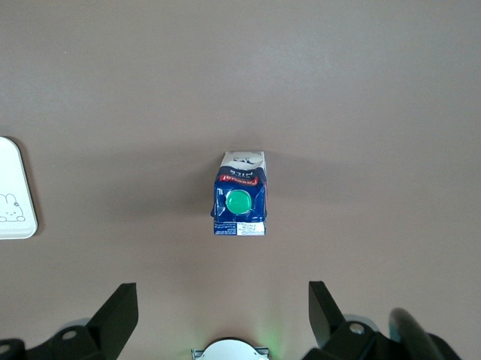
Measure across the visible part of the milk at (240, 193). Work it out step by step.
Real size ≈ 7.0 cm
Opposite edges: (214, 193), (265, 193)
Size in pixels = 265 − 214 = 51 px
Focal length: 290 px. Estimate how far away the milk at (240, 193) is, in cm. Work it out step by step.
Depth = focal length × real size ÷ size in pixels = 290 × 7.0 ÷ 51 = 39.8 cm
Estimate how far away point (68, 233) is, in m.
0.630
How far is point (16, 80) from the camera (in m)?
0.546
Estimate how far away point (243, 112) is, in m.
0.552
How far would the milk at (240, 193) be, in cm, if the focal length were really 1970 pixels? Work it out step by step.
Depth = focal length × real size ÷ size in pixels = 1970 × 7.0 ÷ 51 = 270.4 cm
